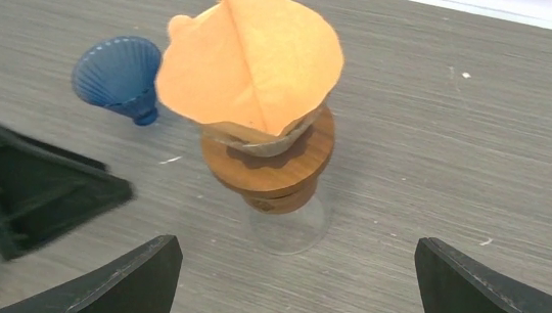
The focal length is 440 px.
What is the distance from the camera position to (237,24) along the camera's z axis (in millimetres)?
291

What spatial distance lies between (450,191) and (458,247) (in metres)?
0.060

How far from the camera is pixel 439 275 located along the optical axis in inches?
4.80

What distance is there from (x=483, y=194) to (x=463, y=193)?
0.063ft

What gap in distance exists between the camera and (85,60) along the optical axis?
1.618 ft

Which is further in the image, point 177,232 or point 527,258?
point 177,232

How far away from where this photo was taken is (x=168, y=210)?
46.9 cm

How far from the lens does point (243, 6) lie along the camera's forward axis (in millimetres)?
289

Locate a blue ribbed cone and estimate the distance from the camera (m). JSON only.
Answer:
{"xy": [119, 75], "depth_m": 0.504}

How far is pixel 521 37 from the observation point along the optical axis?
538 millimetres

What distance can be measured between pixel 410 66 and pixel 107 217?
0.386 m

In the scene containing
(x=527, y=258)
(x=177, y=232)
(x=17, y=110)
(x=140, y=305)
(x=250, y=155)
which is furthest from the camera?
(x=17, y=110)

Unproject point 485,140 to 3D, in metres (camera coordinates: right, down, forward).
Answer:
(0.226, -0.017, 0.466)

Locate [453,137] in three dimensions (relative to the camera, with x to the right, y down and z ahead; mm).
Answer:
(194, -20, 473)

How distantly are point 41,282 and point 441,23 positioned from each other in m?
0.549

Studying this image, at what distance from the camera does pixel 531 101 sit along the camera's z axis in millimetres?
486

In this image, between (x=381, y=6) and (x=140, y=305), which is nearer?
(x=140, y=305)

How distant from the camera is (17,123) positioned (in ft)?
1.845
